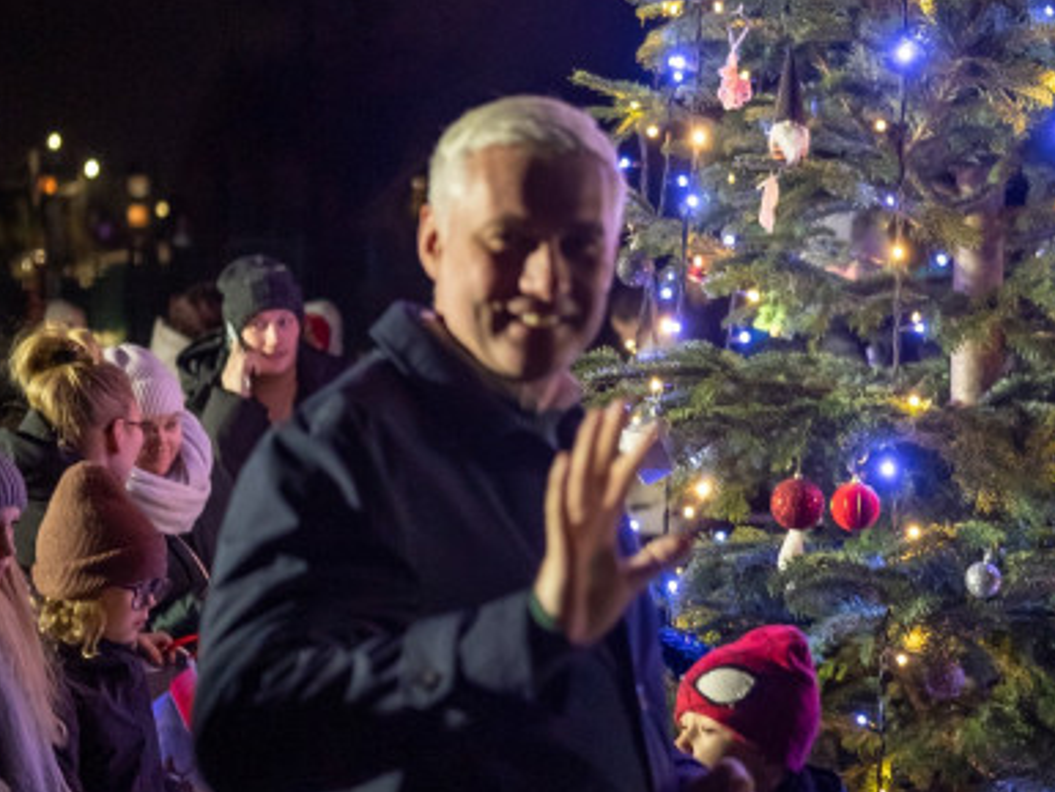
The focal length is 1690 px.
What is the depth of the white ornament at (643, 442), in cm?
534.4
